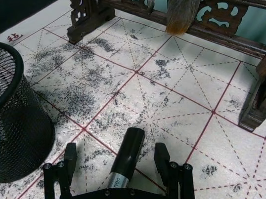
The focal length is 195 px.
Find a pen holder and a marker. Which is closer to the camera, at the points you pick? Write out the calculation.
Pen holder: at (9, 137), depth ~ 14.2 cm
Marker: at (123, 169), depth ~ 16.4 cm
Comparison: 14.2 < 16.4
Answer: pen holder
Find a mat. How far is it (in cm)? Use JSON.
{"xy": [182, 93], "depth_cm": 22.7}
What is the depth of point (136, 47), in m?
0.285
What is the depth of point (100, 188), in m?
0.170
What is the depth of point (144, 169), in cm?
17.7
